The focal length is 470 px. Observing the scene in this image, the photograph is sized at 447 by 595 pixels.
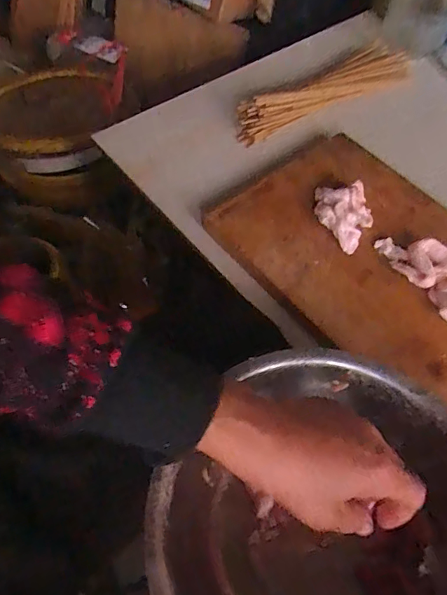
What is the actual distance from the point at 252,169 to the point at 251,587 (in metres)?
0.389

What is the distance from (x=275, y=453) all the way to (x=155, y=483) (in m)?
0.081

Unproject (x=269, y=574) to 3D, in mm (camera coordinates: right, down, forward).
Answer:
(34, 203, 341)

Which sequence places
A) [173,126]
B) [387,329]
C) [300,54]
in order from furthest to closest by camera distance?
[300,54] > [173,126] > [387,329]

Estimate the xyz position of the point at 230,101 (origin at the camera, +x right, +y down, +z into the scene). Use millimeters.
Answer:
(8, -239, 568)

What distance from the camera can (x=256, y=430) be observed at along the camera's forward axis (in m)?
0.267

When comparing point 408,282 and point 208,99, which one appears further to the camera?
point 208,99

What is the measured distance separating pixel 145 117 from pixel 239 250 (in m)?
0.231

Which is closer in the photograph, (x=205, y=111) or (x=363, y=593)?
(x=363, y=593)

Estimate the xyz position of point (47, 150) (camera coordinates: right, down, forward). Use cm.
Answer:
(-25.7, -21.5, 68.1)

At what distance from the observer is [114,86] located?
0.766 metres

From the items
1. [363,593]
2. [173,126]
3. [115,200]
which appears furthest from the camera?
[115,200]

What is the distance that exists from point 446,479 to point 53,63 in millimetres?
865

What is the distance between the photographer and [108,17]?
95.1 cm

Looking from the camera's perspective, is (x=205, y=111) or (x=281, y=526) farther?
(x=205, y=111)

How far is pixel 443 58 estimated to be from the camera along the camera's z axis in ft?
2.024

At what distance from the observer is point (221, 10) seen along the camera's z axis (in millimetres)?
740

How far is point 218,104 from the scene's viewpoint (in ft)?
1.850

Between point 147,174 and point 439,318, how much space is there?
33.5 centimetres

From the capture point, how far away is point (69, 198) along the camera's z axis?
2.525ft

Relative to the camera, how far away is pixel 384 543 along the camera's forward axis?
0.349 meters

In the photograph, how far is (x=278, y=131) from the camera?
538mm

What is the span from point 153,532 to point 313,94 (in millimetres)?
494
